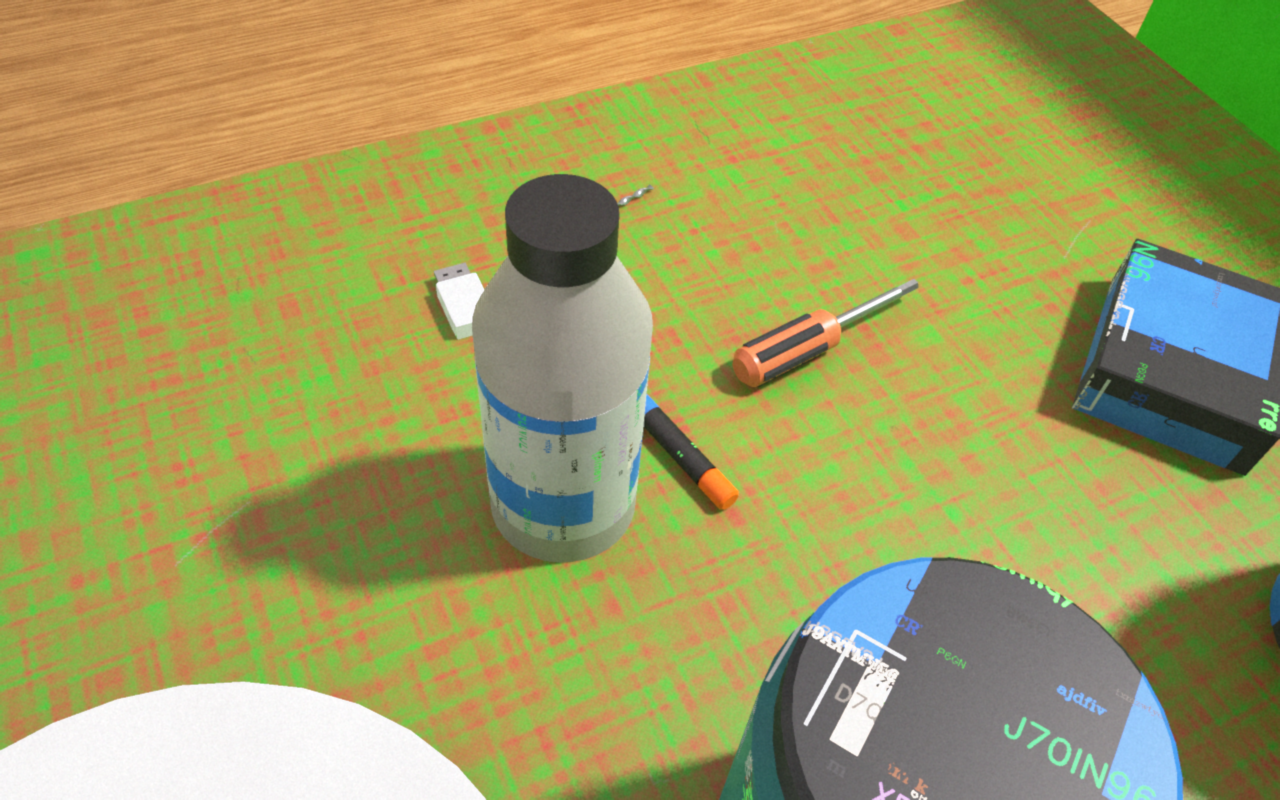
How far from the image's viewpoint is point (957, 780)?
208 millimetres

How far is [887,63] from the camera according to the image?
56.6 centimetres

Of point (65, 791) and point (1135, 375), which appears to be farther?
point (1135, 375)

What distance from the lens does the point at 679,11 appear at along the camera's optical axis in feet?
5.707

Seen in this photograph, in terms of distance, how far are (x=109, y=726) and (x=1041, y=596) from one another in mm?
262

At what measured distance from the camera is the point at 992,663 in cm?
22.3

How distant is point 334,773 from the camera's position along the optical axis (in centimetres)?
30.8

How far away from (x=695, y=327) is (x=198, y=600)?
0.216 m

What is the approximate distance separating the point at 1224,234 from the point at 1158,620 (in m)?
0.222

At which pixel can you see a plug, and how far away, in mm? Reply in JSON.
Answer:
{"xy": [458, 296], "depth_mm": 433}

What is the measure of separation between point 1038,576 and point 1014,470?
46 millimetres

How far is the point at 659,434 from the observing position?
39.7cm

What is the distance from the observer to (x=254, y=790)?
0.307 meters

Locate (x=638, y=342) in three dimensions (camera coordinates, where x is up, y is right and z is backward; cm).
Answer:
(1.6, 0.0, -30.1)

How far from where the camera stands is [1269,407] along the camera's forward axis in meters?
0.396

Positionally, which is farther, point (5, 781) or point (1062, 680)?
point (5, 781)

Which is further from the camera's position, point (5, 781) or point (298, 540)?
point (298, 540)

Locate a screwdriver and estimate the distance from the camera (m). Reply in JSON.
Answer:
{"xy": [802, 339], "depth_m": 0.417}

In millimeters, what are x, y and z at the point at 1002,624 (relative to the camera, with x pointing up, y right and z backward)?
(-49, 79, -229)
